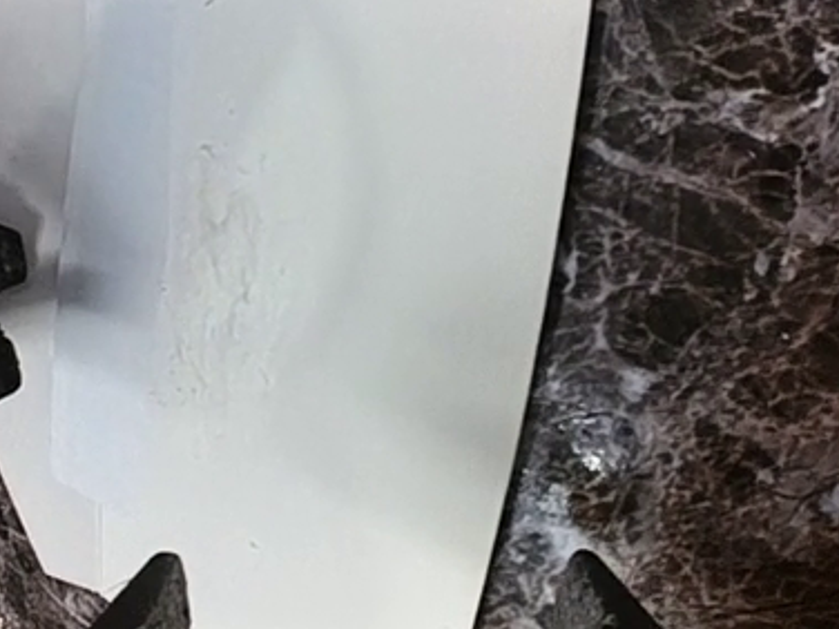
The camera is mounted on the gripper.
Prompt: Tell me if the tool tip is pointed at the envelope located at (280, 340) with no more than 0.3 inches of miss.
Response: No.

Prompt: From the tips of the fingers, how far forward along the approach axis is the envelope located at (280, 340) (inches)?
Response: 2.2 inches.

